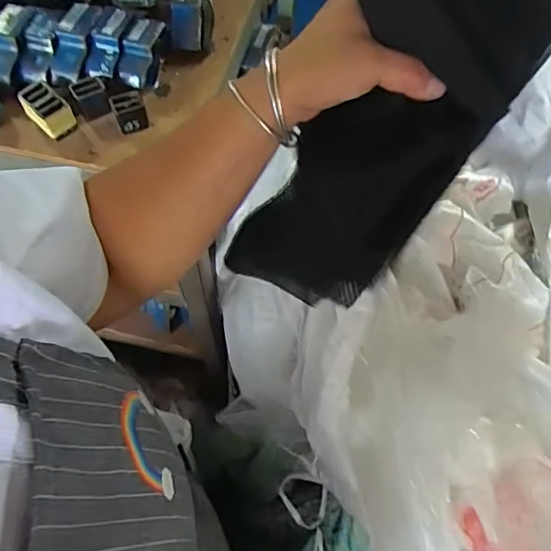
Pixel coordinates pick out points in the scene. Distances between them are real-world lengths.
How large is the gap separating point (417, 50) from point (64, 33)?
35.9 cm

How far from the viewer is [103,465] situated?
249 mm

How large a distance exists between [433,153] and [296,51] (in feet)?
0.384

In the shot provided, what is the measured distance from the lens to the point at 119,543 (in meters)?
0.236

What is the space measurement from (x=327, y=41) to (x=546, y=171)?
0.191 metres

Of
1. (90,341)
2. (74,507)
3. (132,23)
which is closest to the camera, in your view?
(74,507)

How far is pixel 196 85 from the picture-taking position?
1.853 ft

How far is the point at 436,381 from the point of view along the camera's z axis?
0.531 metres

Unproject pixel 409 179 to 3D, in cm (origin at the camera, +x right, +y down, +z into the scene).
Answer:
(8.4, -6.0, 32.2)

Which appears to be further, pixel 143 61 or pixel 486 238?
pixel 486 238

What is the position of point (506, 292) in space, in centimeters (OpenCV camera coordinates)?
(27.0, 2.0, 59.9)

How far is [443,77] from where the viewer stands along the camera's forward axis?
0.330m

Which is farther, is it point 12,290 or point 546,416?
point 546,416

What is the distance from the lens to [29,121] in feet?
1.673

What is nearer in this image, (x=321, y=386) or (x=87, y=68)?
(x=87, y=68)

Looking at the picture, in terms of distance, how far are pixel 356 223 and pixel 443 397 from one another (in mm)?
259

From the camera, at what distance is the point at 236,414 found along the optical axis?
2.464 feet

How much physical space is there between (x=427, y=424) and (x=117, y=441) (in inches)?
13.33

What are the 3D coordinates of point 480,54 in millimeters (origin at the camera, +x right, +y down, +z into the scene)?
(127, -137, 319)

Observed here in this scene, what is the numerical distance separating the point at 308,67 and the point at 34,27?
31.8 centimetres

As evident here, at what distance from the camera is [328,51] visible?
1.100 ft

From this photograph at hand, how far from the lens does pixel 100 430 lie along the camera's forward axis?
0.843 ft

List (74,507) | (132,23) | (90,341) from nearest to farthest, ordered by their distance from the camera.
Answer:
(74,507) < (90,341) < (132,23)
